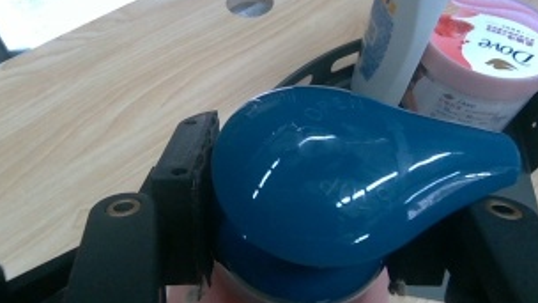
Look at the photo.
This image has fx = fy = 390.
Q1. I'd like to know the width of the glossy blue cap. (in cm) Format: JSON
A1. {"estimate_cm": 4.6}

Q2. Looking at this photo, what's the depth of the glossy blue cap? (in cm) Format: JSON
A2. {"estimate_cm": 7.0}

